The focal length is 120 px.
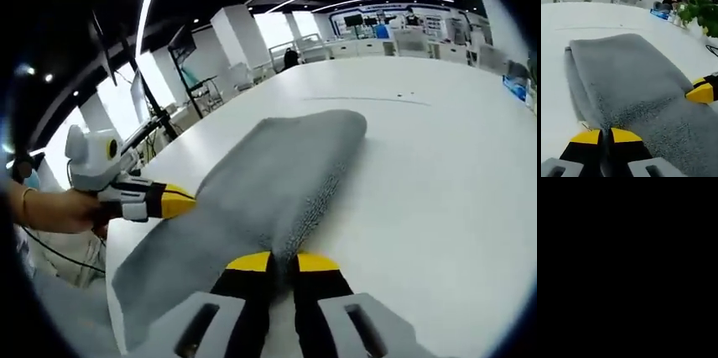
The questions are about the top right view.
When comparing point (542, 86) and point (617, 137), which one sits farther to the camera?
point (542, 86)

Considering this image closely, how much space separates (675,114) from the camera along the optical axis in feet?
0.515

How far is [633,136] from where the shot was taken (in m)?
0.099

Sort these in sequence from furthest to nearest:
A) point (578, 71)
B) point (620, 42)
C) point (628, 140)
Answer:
point (620, 42)
point (578, 71)
point (628, 140)

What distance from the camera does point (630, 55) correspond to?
0.213 metres

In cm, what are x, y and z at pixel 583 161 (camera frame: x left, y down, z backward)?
(2.6, 4.6, -6.3)

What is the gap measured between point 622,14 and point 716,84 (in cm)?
57.2

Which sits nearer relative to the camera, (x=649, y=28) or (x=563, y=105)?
(x=563, y=105)

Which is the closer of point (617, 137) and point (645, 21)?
point (617, 137)

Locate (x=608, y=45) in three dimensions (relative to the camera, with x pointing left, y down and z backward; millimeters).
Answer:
(38, -79, -214)

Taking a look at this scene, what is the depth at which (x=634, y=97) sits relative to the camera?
15.6 cm

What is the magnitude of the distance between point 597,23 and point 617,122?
363mm

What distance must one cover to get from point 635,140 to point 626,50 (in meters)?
0.169

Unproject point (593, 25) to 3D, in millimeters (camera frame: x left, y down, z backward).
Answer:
(114, -203, -350)

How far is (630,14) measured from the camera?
600 millimetres

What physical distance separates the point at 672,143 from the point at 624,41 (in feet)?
0.652

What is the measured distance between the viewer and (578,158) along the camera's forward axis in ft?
0.211

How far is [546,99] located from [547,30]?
260mm

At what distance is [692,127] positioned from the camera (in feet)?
0.488

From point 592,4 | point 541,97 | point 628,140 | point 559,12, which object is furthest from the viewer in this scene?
point 592,4

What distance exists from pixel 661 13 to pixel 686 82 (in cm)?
76.5

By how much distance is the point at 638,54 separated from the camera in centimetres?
22.2

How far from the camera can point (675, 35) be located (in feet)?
1.616
